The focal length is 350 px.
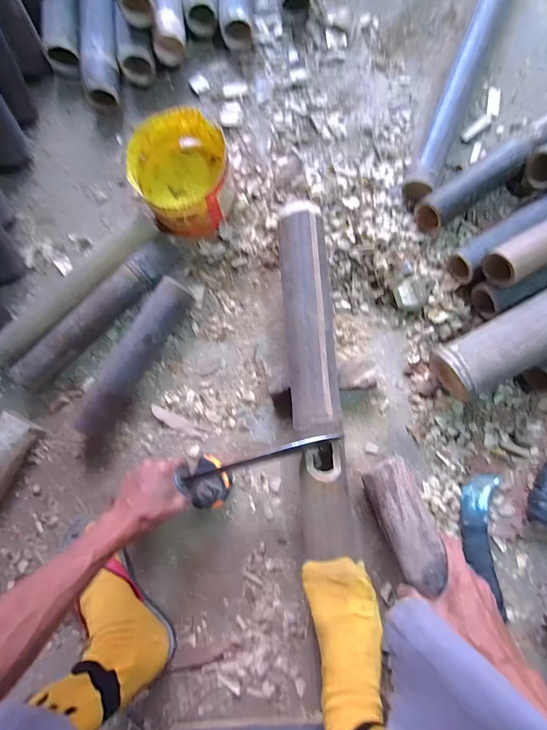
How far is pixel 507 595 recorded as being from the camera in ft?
1.613

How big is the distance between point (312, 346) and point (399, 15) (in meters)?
0.628

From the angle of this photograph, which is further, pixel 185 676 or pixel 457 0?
pixel 457 0

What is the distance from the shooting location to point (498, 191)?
57.0cm

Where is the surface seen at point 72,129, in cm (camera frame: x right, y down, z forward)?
(-34.9, -40.9, 61.1)

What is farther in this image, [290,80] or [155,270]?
[290,80]

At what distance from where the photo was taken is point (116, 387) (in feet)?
1.682

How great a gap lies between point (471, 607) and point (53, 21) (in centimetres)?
101.3

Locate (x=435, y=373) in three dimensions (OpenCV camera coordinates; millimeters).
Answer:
(246, 14, 535)

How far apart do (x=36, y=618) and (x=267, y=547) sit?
0.301 meters

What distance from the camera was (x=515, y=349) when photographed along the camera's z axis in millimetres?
443

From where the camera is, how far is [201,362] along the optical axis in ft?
1.856

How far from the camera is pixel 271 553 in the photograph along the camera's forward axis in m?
0.519

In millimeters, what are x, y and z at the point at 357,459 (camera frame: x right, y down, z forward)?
(127, 144, 534)

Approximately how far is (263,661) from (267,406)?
0.359 m

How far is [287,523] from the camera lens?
0.527 m

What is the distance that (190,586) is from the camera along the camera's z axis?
523 mm

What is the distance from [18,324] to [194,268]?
280 mm

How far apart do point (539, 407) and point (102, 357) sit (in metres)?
0.677

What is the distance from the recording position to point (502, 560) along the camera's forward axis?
19.64 inches

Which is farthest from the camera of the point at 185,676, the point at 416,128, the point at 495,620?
the point at 416,128

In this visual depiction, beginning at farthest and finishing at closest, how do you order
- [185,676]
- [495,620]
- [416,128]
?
[416,128]
[185,676]
[495,620]

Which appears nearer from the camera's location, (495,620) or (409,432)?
(495,620)
